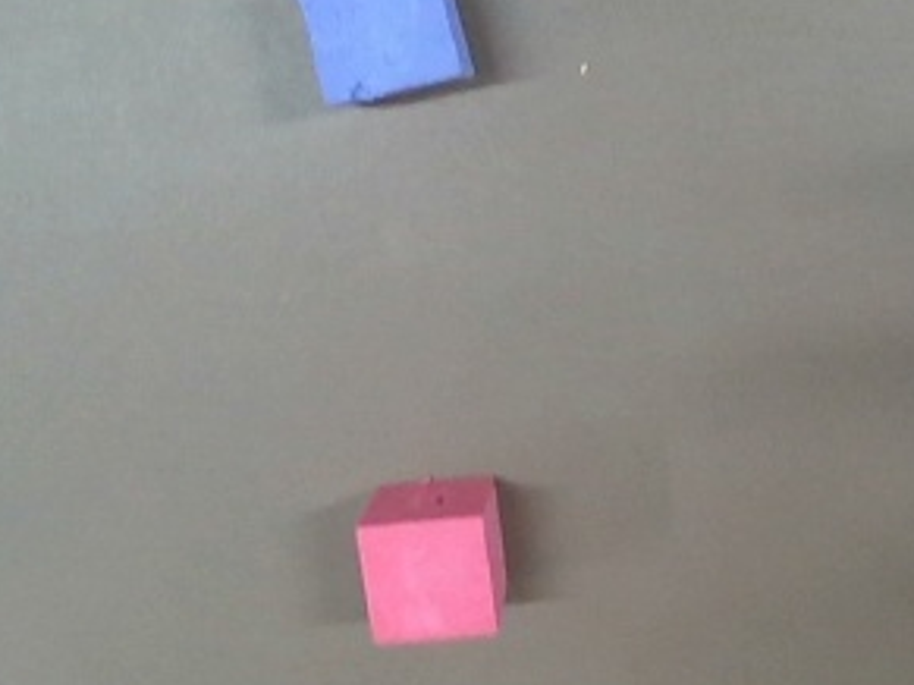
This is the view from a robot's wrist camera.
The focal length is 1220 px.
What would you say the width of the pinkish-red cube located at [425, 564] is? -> ~6.8 centimeters
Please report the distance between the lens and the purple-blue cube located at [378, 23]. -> ~52.0 centimeters
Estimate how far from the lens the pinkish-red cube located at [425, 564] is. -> ~56.7 centimeters
